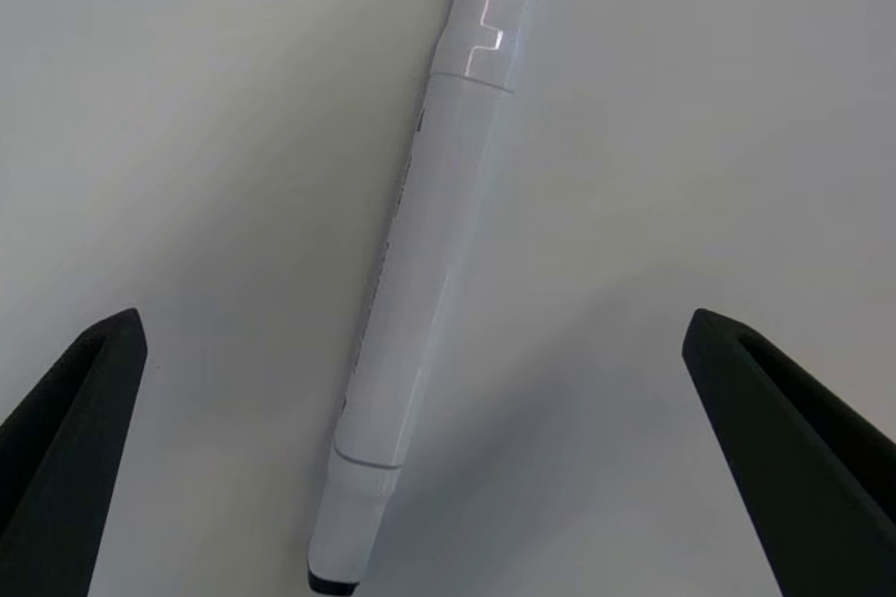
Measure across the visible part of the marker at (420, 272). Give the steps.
Physical span ~ 1.7 cm
Edges: (380, 262), (459, 283)
Span in pixels = sqrt((459 - 380)**2 + (283 - 262)**2) = 82 px
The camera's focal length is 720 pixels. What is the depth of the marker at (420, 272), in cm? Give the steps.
Distance = focal length * physical span / span in pixels = 720 * 1.7 / 82 = 14.9 cm
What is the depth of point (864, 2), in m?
0.15
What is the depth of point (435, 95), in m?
0.14
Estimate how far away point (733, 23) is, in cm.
14.8
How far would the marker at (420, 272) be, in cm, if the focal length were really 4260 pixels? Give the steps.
Distance = focal length * physical span / span in pixels = 4260 * 1.7 / 82 = 88.3 cm
